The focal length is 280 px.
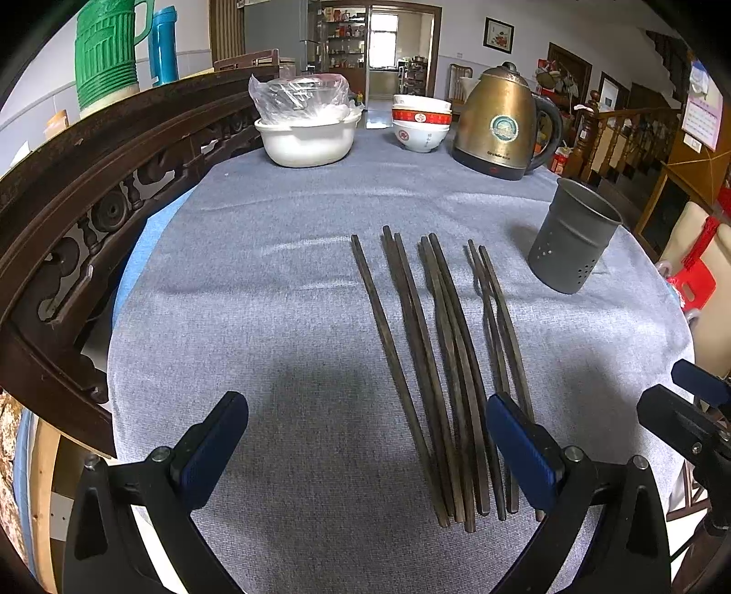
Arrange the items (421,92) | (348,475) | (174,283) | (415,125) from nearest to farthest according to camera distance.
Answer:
(348,475), (174,283), (415,125), (421,92)

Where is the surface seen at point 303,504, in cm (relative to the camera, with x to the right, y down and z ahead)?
(-3.4, 10.7, 12.8)

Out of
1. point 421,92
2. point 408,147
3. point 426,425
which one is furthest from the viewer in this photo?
point 421,92

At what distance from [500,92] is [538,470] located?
532 mm

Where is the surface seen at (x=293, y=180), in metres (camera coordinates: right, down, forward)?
(-0.105, -0.197, 0.372)

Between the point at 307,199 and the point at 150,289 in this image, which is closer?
the point at 150,289

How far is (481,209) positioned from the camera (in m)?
0.34

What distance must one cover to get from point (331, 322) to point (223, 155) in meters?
0.54

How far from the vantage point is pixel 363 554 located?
110 millimetres

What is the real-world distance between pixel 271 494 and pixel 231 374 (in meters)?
0.09

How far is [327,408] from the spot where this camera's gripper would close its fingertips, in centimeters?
4.9

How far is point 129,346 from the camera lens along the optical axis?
0.596ft

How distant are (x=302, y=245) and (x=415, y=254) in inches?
4.35

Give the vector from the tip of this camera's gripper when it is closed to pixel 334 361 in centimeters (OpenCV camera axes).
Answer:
(-2.0, -0.2, 5.8)

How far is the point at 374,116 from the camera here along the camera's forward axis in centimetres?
312.9

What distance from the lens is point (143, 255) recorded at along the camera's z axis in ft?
0.85

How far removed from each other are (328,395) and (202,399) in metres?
0.09

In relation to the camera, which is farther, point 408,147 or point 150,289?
point 408,147

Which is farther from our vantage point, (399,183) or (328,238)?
(399,183)

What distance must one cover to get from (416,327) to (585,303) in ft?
0.66

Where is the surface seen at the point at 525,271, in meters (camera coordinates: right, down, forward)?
(0.170, -0.044, 0.259)

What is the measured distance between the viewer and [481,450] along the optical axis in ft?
0.49

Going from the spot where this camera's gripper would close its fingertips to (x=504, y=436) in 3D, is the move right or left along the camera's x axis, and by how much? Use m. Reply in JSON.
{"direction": "right", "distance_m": 0.052}

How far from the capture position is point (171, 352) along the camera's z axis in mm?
183

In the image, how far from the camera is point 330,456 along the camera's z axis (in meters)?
0.15

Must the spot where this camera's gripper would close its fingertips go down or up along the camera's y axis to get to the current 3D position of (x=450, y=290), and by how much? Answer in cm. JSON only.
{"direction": "up", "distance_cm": 5.4}

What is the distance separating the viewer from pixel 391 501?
132 millimetres
